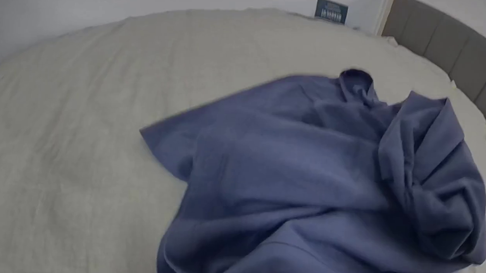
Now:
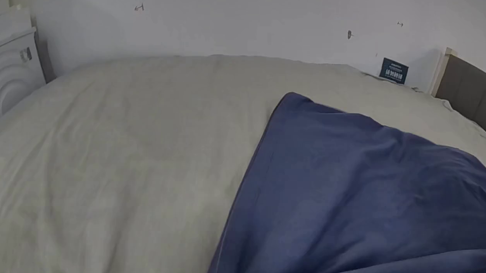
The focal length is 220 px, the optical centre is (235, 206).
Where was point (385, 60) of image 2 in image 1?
[320, 0]
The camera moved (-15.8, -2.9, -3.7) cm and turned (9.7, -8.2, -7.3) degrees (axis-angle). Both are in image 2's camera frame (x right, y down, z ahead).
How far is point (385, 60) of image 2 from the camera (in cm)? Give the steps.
Match in image 1: (320, 0)
Lens distortion: too large to triangulate
Estimated depth ≈ 78.7 cm
